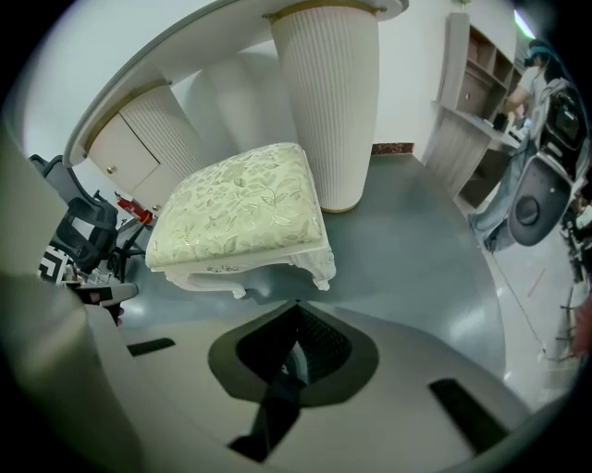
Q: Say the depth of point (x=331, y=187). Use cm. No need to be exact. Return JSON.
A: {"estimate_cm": 51}
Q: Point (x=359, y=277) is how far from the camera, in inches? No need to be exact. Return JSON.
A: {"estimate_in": 19}
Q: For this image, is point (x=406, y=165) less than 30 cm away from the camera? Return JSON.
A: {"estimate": false}
